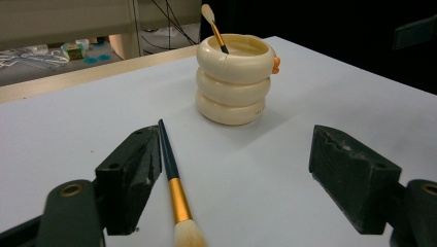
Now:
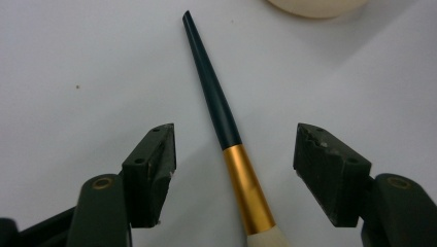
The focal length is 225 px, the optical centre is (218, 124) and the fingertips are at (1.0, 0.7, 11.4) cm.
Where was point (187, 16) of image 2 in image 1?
[160, 121]
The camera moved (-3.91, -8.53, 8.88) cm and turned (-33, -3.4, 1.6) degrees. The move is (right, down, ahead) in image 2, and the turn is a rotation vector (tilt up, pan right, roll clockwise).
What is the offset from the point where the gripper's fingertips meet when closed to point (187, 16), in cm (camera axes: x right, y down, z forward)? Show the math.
Match in image 1: (160, 121)
Lens distortion: small
Corrected for the turn = (160, 121) rotated by (33, 3.4, -1.6) degrees = (162, -23)
Shift in y = -23 − 16 = -39 px
Pixels from centre = -23 − 124 = -147 px
Depth = (focal length × move down − pixels from centre × move ahead) / shift = (225 × (-8.53) − (-147) × 8.88) / (-39) = (-1919.25 − (-1305.36)) / (-39) = -613.89 / (-39) = 15.7 cm
Right of the camera = (x − centre x) × depth / focal length = (187 − 218) × 15.7 / 225 = -2.2 cm
Down from the camera = (y − centre y) × depth / focal length = (16 − 124) × 15.7 / 225 = -7.5 cm
Offset = (right, down, depth) − fingertips = (-2.2, -7.5, 15.7) − (1.0, 0.7, 11.4) = (-3.2, -8.2, 4.3) cm
Between the fingers? no
